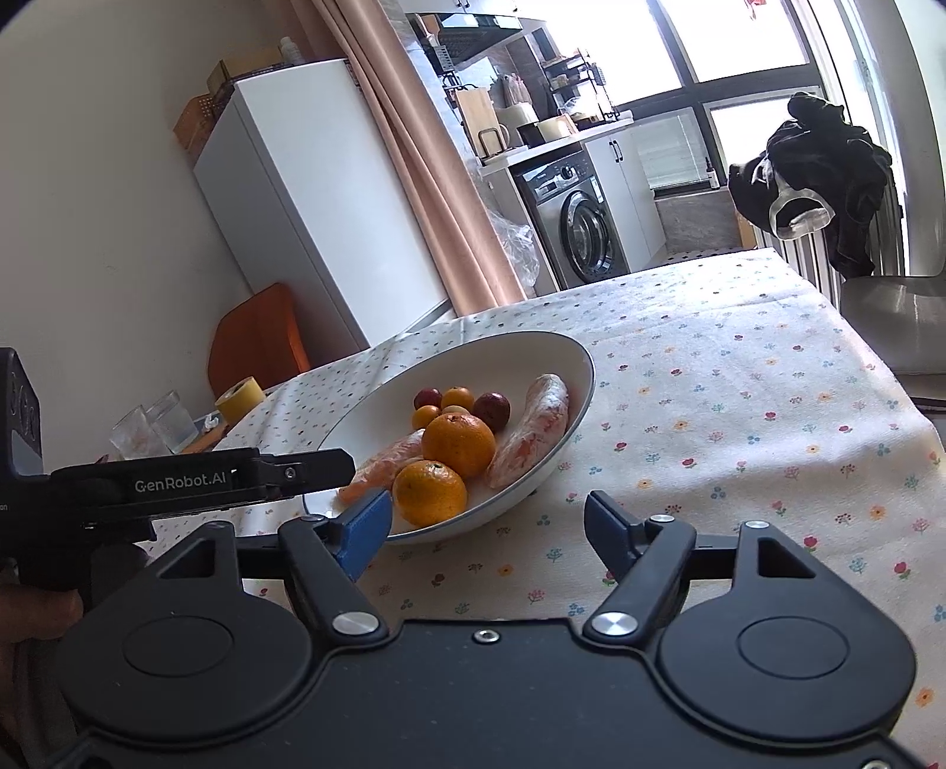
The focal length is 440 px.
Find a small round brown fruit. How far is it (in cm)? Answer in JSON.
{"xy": [491, 407], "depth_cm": 29.3}
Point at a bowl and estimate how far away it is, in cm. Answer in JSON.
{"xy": [504, 364], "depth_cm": 34.5}
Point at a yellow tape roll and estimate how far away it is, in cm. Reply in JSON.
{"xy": [244, 396], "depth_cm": 61.4}
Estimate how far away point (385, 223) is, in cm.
116.9
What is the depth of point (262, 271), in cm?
124.8
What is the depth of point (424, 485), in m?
0.228
